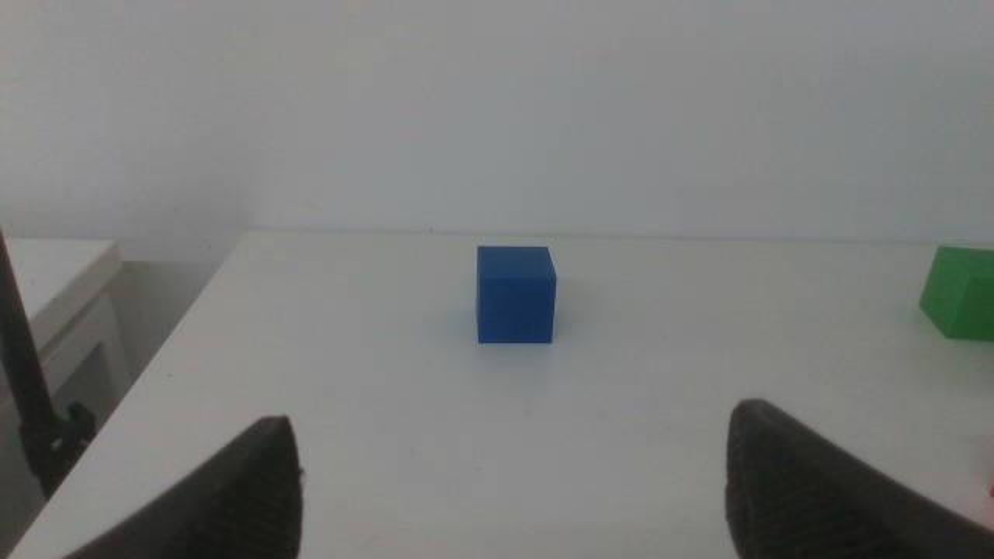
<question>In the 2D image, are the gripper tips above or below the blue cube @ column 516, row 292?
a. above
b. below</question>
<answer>b</answer>
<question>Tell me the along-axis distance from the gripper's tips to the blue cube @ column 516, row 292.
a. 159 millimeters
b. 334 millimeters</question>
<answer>b</answer>
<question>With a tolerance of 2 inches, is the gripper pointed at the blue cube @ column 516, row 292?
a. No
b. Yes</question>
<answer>a</answer>
